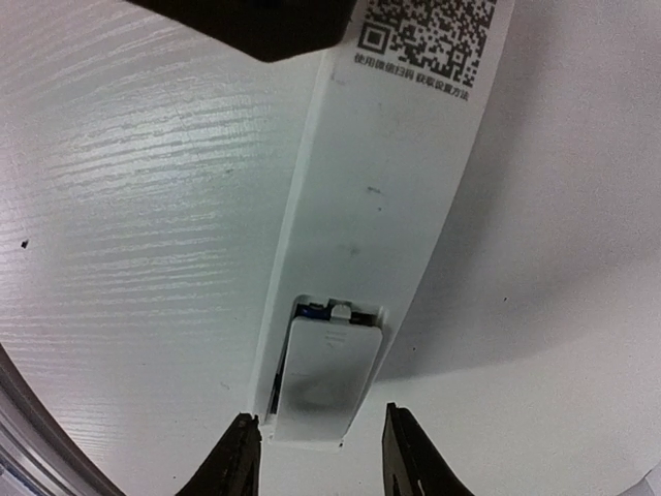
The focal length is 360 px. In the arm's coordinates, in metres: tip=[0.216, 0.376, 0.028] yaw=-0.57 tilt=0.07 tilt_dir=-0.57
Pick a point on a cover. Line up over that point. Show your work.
Cover: at (326, 372)
Spot straight below the gripper: (318, 405)
Gap right in the image ≈ 0.002 m
Gap up in the image ≈ 0.015 m
Image right, in the arm's axes = (cos(yaw), sin(yaw)) = (cos(-0.57), sin(-0.57)) = (0.842, -0.540)
Image up, in the arm's axes = (-sin(yaw), cos(yaw)) = (0.540, 0.842)
Move = gap right × image right + gap up × image up = 0.002 × (0.842, -0.540) + 0.015 × (0.540, 0.842) = (0.010, 0.012) m
Target = tip + move = (0.216, 0.376) + (0.010, 0.012) = (0.226, 0.388) m
Length of the move = √(0.010² + 0.012²) = 0.016 m
Lined up already (within 0.02 m)? 0.016 < 0.02, so yes
